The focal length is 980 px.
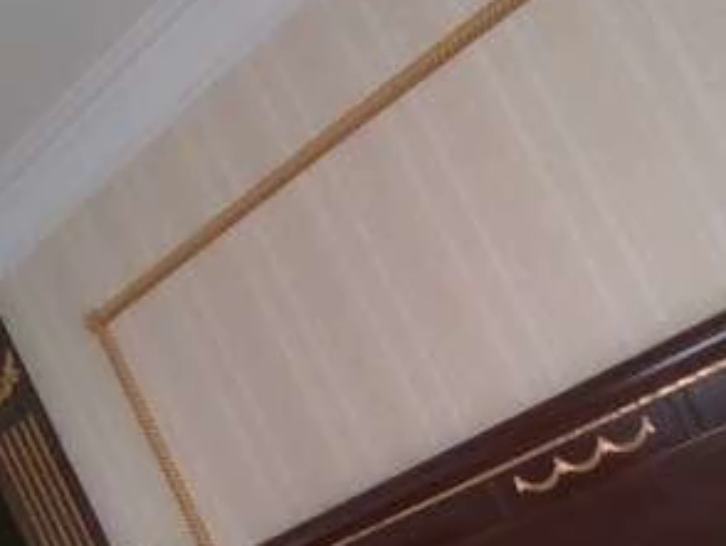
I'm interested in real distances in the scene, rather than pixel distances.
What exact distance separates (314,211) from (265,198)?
151 mm

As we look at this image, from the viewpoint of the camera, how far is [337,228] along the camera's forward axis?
93.66 inches

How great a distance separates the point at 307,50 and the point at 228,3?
0.23 meters

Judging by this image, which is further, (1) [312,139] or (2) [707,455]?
(1) [312,139]

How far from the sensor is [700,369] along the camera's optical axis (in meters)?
1.91

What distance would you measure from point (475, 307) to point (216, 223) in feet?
2.48

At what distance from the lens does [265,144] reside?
247.5 cm

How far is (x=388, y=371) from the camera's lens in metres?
2.32

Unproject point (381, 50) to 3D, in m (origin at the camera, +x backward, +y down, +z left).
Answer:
(-2.291, -0.495, -0.045)

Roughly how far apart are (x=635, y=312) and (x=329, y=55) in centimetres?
93.6

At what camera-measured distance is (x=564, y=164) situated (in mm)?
2078

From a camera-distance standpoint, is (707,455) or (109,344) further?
(109,344)

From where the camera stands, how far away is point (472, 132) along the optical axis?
2.18 meters

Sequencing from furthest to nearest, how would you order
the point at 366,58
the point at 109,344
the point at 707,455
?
the point at 109,344 > the point at 366,58 > the point at 707,455

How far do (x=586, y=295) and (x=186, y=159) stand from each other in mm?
1132

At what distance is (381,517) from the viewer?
7.594 ft

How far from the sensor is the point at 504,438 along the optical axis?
212.3 cm

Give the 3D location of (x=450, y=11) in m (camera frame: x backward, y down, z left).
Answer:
(-2.197, -0.559, -0.192)

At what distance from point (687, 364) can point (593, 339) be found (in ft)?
0.69

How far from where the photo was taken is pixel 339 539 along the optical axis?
2.38 meters

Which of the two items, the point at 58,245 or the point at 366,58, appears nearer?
the point at 366,58

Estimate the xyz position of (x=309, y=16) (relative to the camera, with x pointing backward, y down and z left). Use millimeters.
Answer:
(-2385, -592, 121)

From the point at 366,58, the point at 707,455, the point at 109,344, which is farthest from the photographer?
the point at 109,344
